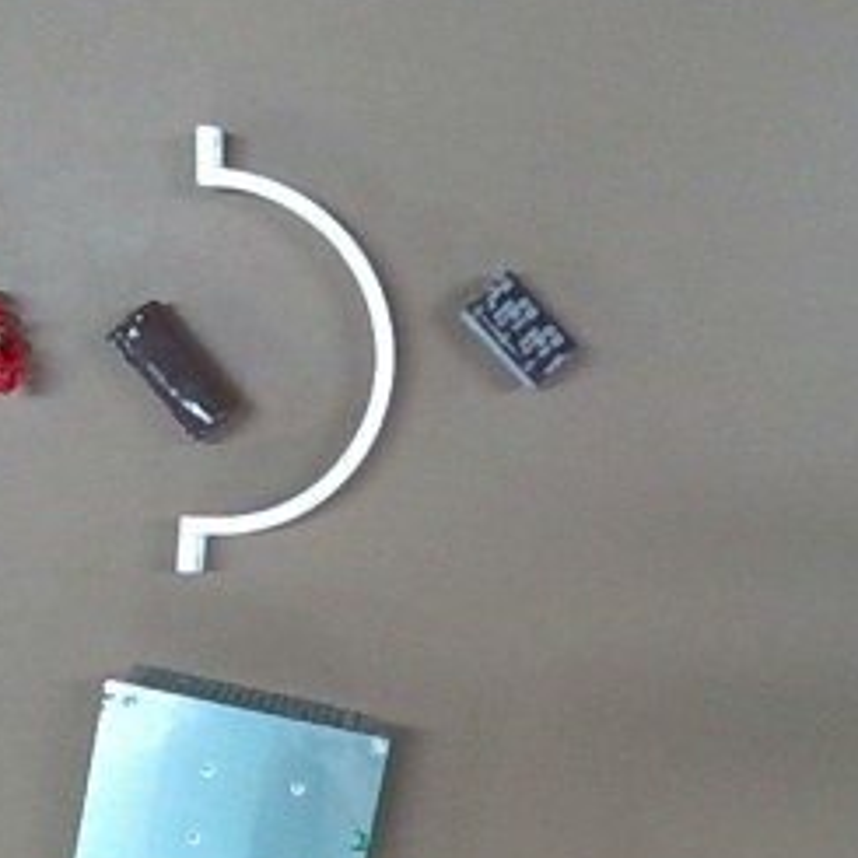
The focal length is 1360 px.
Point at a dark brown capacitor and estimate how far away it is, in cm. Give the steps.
Location: (152, 337)
Opposite edges: (131, 312), (226, 425)
Apparent size = √((226 - 131)² + (425 - 312)²) = 148 px
True size ≈ 6.5 cm
Distance = focal length · true size / apparent size = 1360 · 6.5 / 148 = 59.7 cm
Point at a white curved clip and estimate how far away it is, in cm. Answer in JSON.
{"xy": [215, 176], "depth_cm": 59.0}
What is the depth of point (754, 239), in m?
0.61
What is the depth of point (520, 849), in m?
0.65
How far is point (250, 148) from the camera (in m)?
0.61
